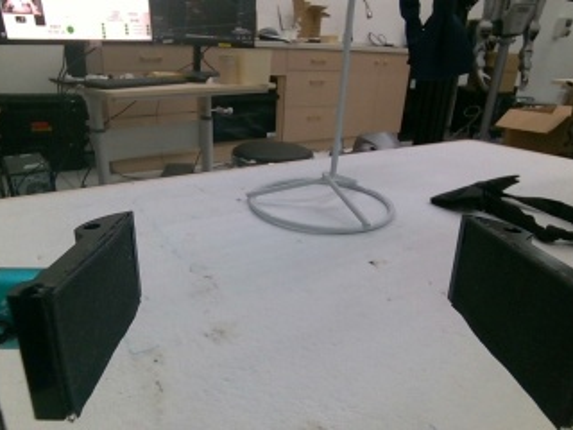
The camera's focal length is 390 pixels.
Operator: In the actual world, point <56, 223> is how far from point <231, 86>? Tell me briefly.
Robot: 1.39 m
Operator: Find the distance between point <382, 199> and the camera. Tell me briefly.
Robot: It's about 0.40 m away.
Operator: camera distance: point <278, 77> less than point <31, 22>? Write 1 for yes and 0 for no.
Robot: 0
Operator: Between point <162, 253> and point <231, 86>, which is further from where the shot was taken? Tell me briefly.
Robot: Point <231, 86> lies farther out.
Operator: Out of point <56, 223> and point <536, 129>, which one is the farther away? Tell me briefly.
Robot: Point <536, 129> is the more distant one.
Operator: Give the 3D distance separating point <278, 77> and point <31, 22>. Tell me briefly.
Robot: Approximately 1.59 m.
